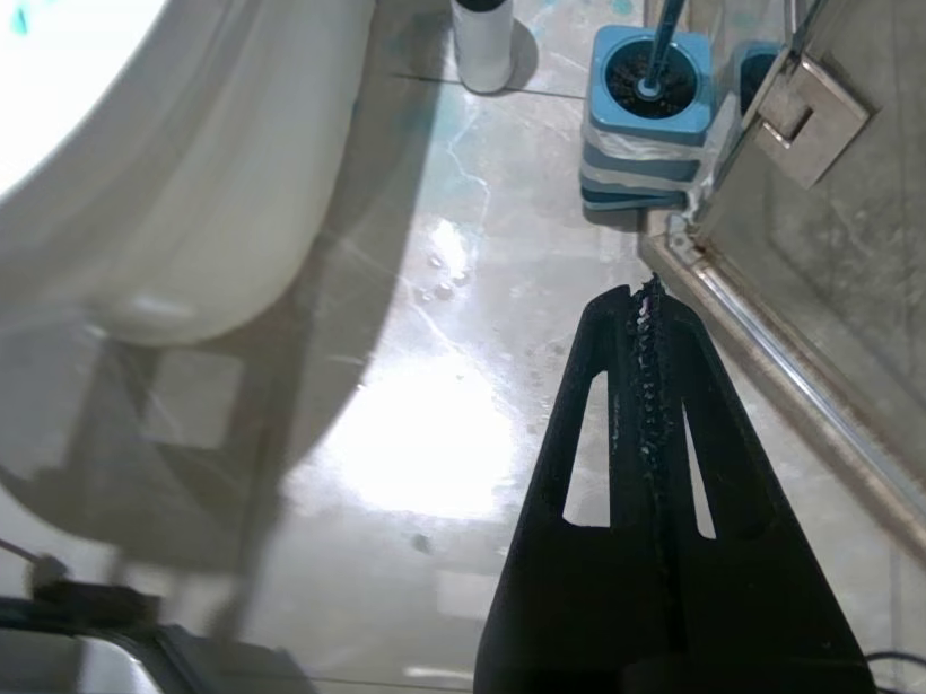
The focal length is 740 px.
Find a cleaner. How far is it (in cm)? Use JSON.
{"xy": [480, 20], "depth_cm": 66.8}
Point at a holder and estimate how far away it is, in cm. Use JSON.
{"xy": [646, 132], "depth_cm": 59.8}
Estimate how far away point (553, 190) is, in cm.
75.3
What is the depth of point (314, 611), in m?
0.625
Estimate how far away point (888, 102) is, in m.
0.432
